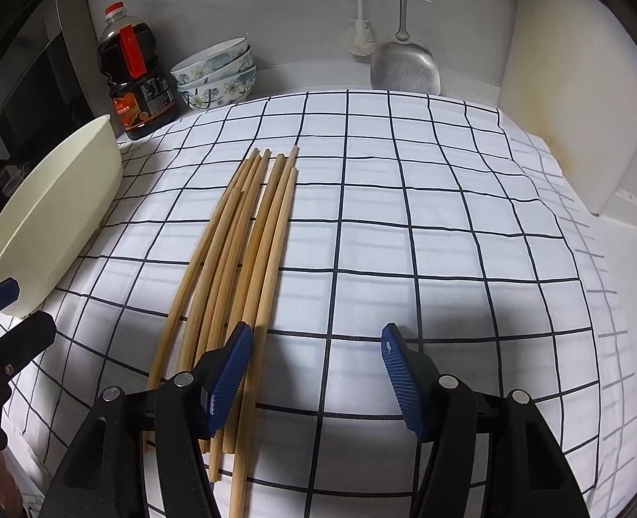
<question>farther from camera: the surface at (248, 390) than the surface at (285, 194)?</question>
<answer>No</answer>
<question>What's the as-the-crow-flies distance from the surface at (523, 204) to the surface at (383, 447)?</question>
<answer>Approx. 20.8 cm</answer>
<question>Is the surface at (451, 69) nearer to the point the photo was taken from than the surface at (383, 447)?</question>
<answer>No</answer>
